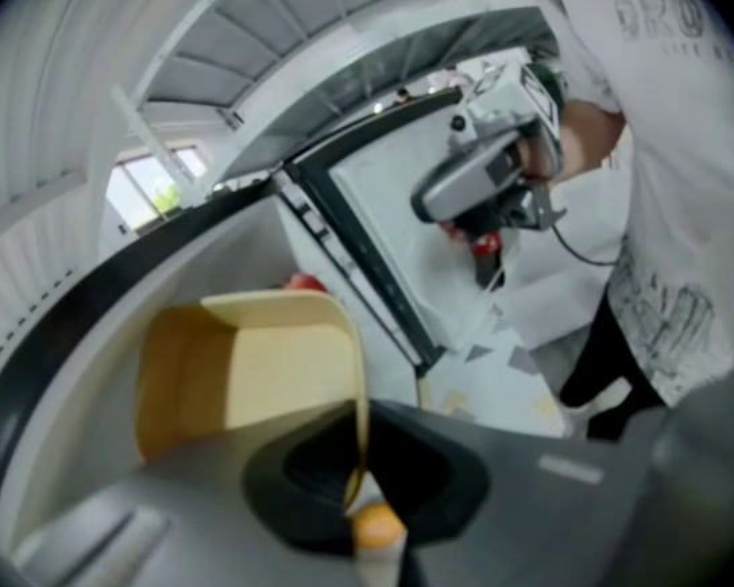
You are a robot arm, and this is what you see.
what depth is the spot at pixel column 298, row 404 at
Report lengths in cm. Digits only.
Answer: 12.2
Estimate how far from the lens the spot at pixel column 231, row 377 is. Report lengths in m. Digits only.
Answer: 0.127
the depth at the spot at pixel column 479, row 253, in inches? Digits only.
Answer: 14.3
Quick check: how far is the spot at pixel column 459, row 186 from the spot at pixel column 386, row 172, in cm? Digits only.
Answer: 17.1
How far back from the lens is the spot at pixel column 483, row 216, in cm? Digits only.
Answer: 18.1
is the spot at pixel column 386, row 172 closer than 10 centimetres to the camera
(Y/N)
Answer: N.
